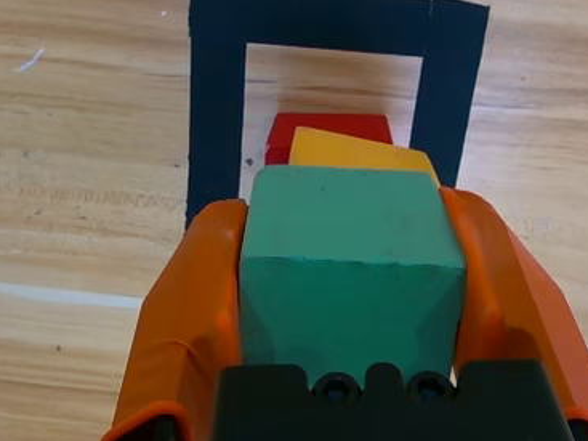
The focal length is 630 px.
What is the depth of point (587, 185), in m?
0.235
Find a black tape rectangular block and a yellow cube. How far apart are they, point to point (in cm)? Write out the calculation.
Black tape rectangular block: at (220, 98), depth ≈ 23.1 cm
Yellow cube: at (351, 151), depth ≈ 16.8 cm
Gap across the image ≈ 4.8 cm
Depth gap = 23.1 - 16.8 = 6.3 cm
Total distance = sqrt(gap across the image^2 + depth gap^2) = sqrt(4.8^2 + 6.3^2) = 7.9 cm
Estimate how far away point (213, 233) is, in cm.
12.0
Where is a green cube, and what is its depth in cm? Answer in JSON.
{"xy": [348, 250], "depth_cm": 11.3}
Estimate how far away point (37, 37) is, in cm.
22.6
